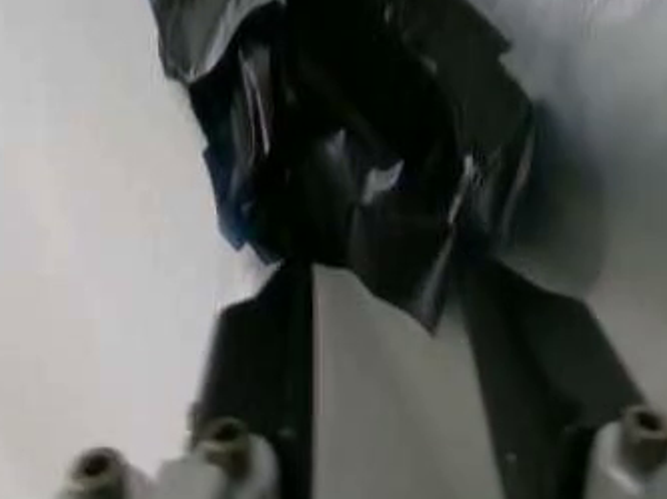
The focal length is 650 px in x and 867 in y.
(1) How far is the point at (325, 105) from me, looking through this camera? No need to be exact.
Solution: Maybe 5 inches.
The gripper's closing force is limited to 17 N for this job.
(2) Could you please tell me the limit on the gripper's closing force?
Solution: It is 17 N.
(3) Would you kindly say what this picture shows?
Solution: It shows a gripper's two dark fingers at a crumpled, glossy black item against a pale background.
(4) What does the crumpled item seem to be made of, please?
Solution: It seems to be made of thin, shiny plastic.
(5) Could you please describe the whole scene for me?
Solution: A crumpled, shiny black item, which looks like a plastic bag or sheet, is at the top of the view, next to the tips of two dark gripper fingers. The fingers reach up from the bottom edge, where some pale fittings with round ends can be seen. The background is a plain, pale surface, and the picture is rather blurry.
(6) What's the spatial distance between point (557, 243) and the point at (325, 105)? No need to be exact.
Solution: Best guess: 2 inches.
